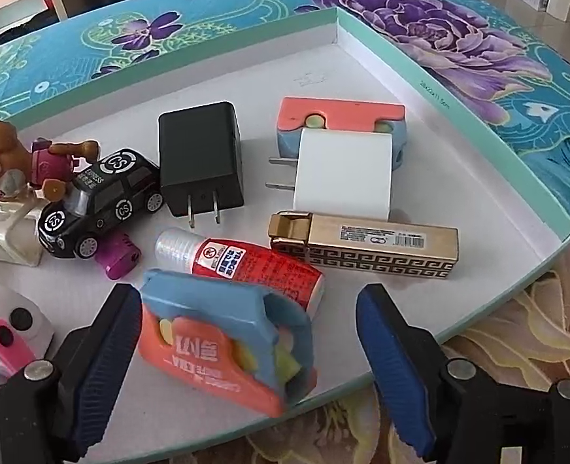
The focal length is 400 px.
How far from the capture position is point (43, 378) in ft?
0.23

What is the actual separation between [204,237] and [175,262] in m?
0.02

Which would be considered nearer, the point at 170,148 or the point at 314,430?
the point at 314,430

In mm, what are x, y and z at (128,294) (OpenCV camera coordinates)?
(-43, 18, 105)

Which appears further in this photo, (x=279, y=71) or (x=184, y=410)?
(x=279, y=71)

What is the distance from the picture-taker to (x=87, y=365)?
0.253ft

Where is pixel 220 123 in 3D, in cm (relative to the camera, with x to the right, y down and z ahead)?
(-3.2, -5.5, 19.6)

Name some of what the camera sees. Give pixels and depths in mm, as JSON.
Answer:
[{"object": "tray", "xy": [474, 133], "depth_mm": 193}]

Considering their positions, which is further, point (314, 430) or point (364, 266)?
point (364, 266)

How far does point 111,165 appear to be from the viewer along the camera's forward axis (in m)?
0.18

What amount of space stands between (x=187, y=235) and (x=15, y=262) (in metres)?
0.11

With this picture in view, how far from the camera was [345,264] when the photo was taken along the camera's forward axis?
0.17 m

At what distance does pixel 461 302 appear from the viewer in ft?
0.54

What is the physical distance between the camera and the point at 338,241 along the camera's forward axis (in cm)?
16.3

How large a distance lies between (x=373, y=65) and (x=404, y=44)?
50 millimetres

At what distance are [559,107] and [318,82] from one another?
0.585 ft

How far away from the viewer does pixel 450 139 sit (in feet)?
0.70

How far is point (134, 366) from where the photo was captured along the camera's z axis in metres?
0.16
